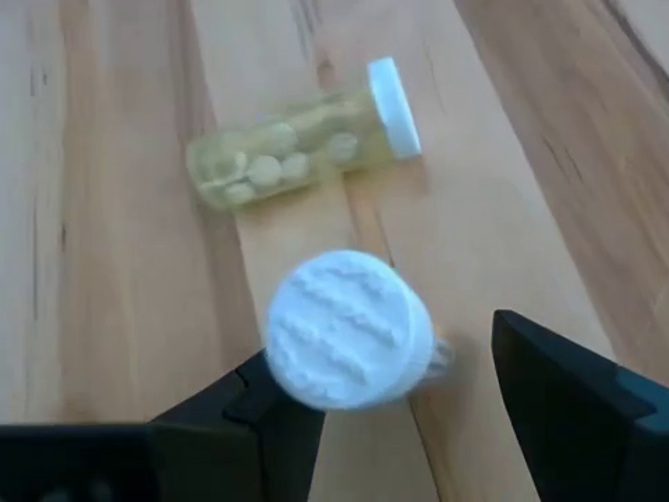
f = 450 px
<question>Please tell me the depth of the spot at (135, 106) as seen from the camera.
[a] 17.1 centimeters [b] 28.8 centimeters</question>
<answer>[a] 17.1 centimeters</answer>
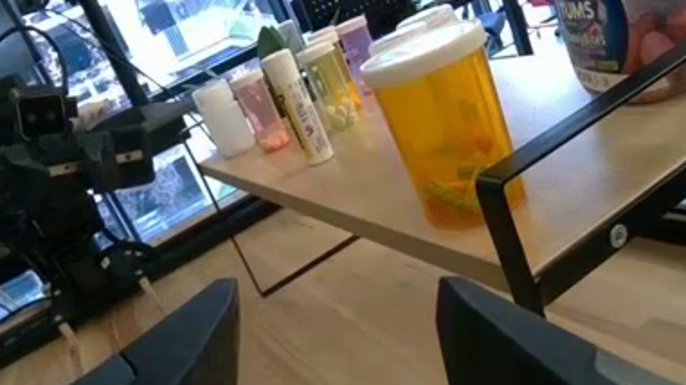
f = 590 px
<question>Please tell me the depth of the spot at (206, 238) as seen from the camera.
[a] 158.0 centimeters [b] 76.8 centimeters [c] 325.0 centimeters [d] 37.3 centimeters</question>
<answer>[b] 76.8 centimeters</answer>
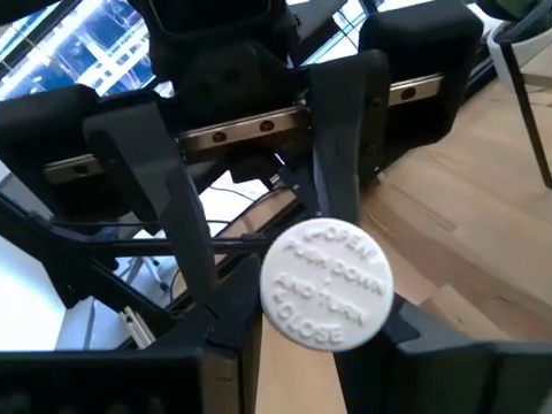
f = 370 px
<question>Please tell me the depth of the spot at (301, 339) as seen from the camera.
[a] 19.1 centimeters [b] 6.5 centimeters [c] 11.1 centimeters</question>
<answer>[b] 6.5 centimeters</answer>
